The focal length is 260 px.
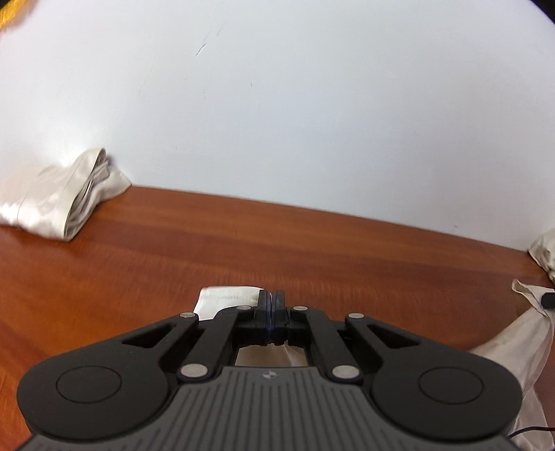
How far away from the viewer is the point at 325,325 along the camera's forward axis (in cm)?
8.8

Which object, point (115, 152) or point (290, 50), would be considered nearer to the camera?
point (290, 50)

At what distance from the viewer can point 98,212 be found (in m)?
0.387

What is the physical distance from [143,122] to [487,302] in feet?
2.288

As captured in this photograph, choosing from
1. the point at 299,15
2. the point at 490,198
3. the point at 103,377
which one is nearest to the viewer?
the point at 103,377

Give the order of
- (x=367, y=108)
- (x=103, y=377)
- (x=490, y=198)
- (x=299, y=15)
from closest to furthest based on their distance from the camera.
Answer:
1. (x=103, y=377)
2. (x=299, y=15)
3. (x=367, y=108)
4. (x=490, y=198)

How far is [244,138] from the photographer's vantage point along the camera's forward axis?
39.2 centimetres

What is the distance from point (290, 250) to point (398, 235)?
21.9cm

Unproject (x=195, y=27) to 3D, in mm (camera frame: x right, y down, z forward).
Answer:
(-115, -306, 276)

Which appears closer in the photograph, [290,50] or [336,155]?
[290,50]

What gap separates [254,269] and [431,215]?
36.6cm

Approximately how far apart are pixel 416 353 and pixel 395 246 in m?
0.392

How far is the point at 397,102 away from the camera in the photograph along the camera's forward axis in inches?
12.69

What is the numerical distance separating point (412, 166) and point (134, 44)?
51.6cm

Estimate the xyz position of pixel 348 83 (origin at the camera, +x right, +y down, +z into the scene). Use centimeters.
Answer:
(11.1, -21.9, 31.8)

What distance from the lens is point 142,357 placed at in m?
0.060

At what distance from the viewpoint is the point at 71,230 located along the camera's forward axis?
0.331 metres

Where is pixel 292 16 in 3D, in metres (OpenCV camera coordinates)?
(0.028, -0.302, 0.261)

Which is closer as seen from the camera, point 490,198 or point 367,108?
point 367,108

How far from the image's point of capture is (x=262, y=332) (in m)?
0.098

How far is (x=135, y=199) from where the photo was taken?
1.402 ft

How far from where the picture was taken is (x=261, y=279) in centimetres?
33.2

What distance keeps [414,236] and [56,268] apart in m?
0.627
